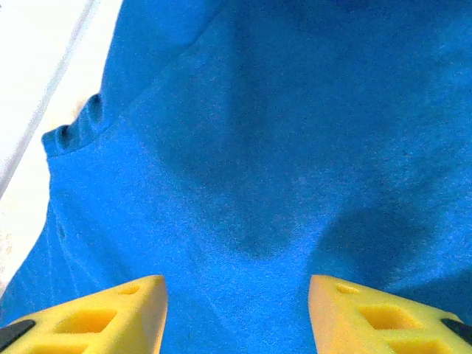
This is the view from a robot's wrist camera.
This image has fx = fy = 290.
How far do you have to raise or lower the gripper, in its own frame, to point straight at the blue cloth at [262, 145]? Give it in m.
up: 0.032
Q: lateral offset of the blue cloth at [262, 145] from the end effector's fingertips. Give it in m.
right: 0.011
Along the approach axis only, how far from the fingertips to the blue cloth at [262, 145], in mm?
48
